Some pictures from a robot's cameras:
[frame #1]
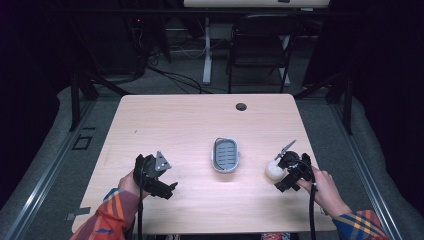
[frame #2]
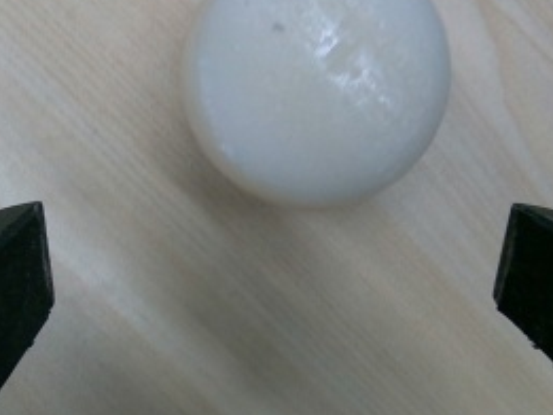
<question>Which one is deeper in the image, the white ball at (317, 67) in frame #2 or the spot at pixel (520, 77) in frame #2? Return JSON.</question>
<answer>{"result": "spot at pixel (520, 77) in frame #2"}</answer>
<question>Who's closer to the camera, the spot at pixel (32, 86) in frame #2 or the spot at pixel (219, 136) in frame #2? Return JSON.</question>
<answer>{"result": "spot at pixel (219, 136) in frame #2"}</answer>
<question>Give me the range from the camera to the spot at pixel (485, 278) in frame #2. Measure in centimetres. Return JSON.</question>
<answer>{"result_cm": 15.7}</answer>
